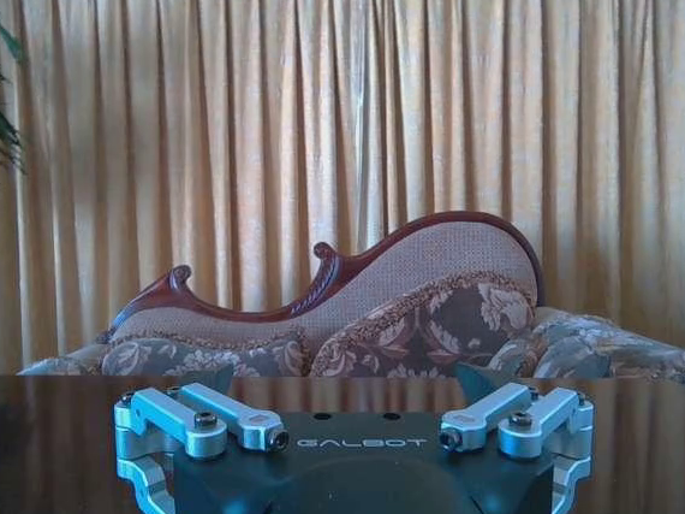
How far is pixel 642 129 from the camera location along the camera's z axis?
7.519ft

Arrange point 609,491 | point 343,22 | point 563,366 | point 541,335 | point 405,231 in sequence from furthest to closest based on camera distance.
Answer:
point 343,22 → point 405,231 → point 541,335 → point 563,366 → point 609,491

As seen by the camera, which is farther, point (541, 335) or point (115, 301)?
point (115, 301)

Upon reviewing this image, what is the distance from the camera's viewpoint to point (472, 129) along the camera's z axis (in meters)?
2.319

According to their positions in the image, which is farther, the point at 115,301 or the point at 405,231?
the point at 115,301

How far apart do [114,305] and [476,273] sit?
1.847 metres

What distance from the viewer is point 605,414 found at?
1.554 ft

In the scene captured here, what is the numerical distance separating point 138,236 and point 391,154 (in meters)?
1.343

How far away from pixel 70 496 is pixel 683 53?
285.5cm

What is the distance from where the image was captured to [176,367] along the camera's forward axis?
59.60 inches

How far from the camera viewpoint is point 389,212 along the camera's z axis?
2322 millimetres

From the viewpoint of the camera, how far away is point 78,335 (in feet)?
7.796

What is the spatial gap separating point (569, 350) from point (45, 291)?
245.3 centimetres

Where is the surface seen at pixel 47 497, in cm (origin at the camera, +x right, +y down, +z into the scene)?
(-21.6, 17.6, 33.0)

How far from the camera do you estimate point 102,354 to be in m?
1.617

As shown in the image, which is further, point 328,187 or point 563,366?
point 328,187

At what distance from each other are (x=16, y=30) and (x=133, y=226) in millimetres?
1158

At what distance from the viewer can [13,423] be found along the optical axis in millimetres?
462

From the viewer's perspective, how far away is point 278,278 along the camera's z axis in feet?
7.692

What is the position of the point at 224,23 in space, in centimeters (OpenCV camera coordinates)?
(-58.5, -115.3, 229.9)

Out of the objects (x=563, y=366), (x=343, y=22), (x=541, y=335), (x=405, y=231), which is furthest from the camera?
(x=343, y=22)

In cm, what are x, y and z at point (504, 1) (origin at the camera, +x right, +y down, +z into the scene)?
(77.4, -122.5, 229.0)

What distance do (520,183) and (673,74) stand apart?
0.854m
